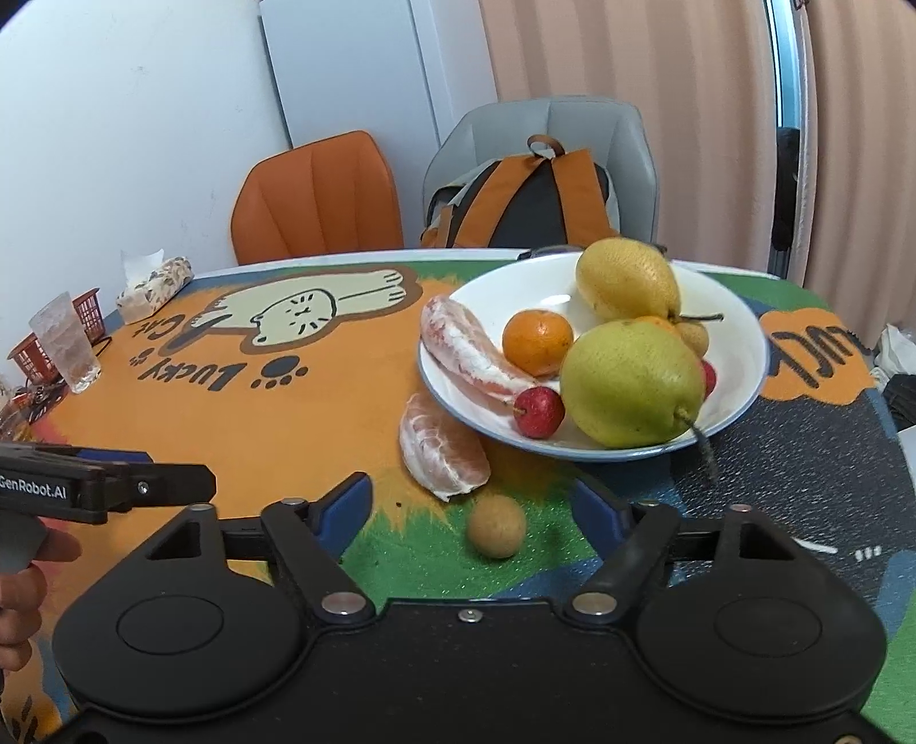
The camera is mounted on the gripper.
Looking at the picture, what's the actual width of the small round tan fruit @ (497, 525)?
1.0 in
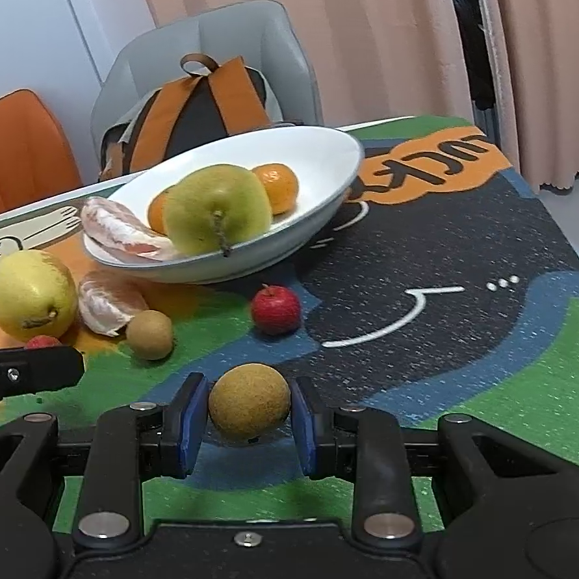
Looking at the picture, what's the actual width of the red berry @ (275, 307)?
[A] 1.0 in [B] 2.2 in
A
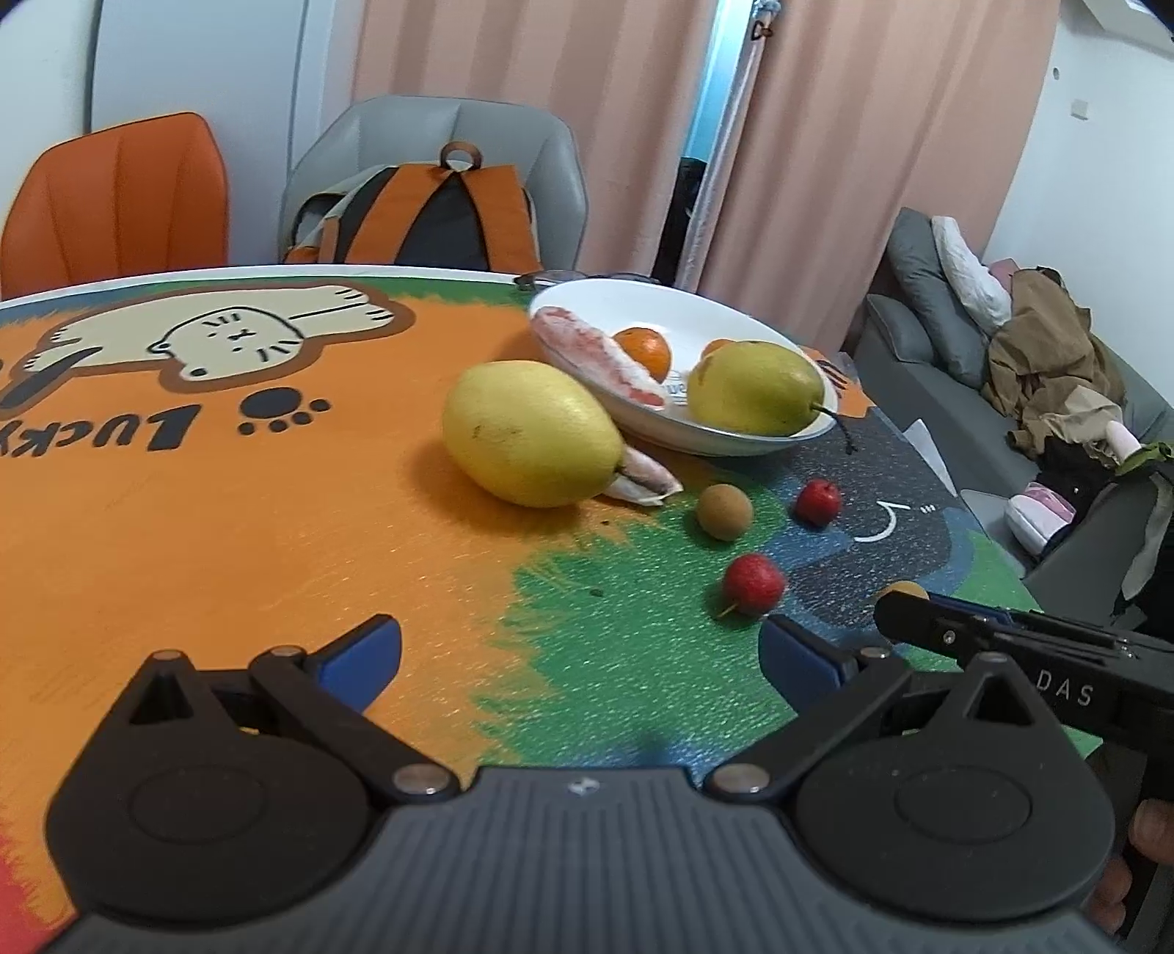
Looking at the picture, what's the actual width of the small brown round fruit @ (723, 508)?
[A] 2.4 in [B] 1.1 in
B
